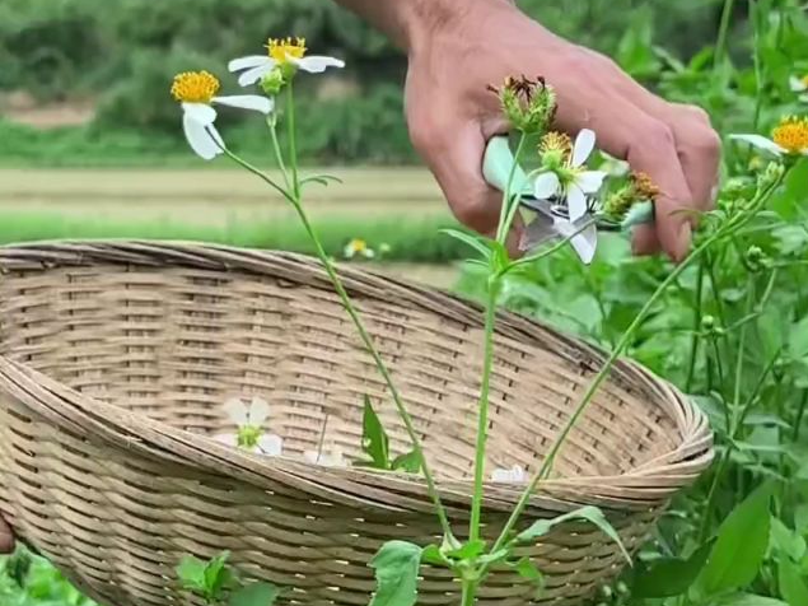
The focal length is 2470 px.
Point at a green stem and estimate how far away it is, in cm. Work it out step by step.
Location: (624, 348)
Endpoints: (496, 546), (780, 178)
Size in pixels = sqrt((780 - 496)**2 + (546 - 178)**2) = 465 px
Actual size ~ 14.7 cm
Distance = focal length * actual size / size in pixels = 2470 * 14.7 / 465 = 78.1 cm
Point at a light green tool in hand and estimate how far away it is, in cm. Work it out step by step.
Location: (551, 210)
Endpoints: (482, 168), (630, 231)
Size in pixels = sqrt((630 - 482)**2 + (231 - 168)**2) = 161 px
Actual size ~ 5.4 cm
Distance = focal length * actual size / size in pixels = 2470 * 5.4 / 161 = 82.8 cm
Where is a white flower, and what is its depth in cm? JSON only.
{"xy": [795, 141], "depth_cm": 87.4}
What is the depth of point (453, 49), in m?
0.95
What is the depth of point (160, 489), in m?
0.82
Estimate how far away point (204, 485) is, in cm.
81.2
